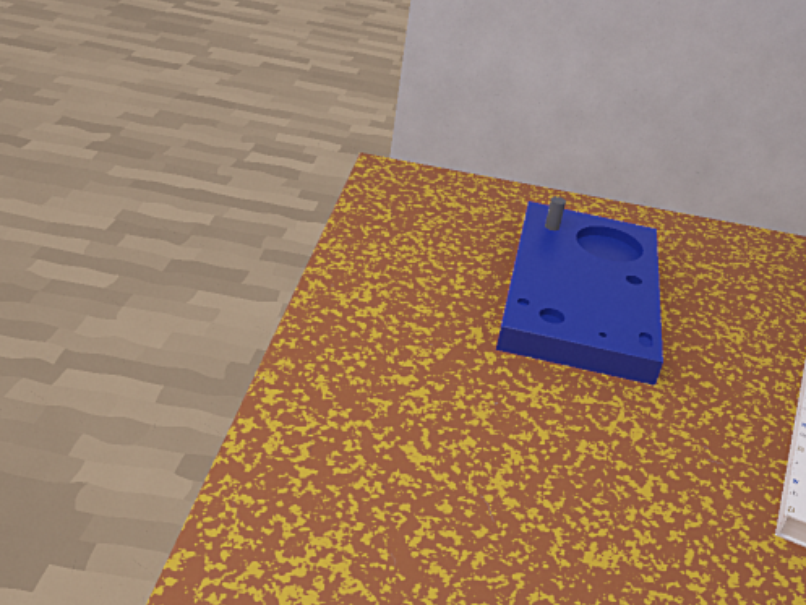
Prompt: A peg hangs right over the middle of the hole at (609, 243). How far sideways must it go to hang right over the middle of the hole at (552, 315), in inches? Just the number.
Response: 5

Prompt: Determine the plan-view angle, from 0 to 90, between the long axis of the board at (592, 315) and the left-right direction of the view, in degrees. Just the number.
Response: 78

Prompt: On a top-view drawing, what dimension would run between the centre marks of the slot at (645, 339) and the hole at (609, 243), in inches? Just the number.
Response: 5

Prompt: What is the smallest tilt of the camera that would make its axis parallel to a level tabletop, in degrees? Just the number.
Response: 34

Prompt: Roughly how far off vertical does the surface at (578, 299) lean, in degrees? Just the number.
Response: 90

